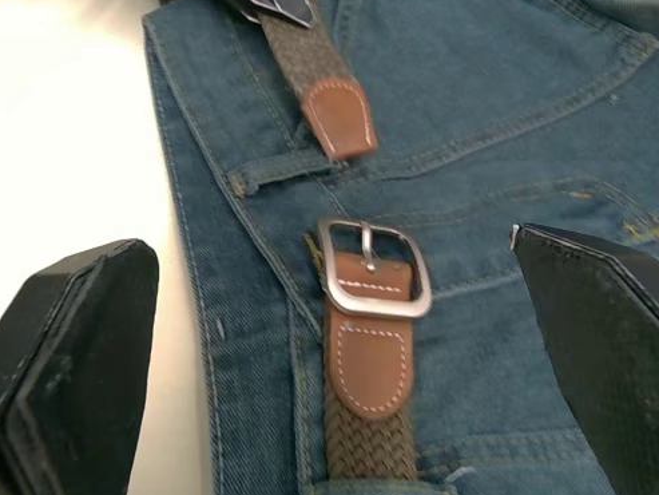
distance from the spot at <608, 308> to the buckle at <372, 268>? approx 11.9cm
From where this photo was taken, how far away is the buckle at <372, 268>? 19.1cm.
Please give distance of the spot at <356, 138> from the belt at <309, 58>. My estimate is 4.5cm.
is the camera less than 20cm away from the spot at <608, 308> Yes.
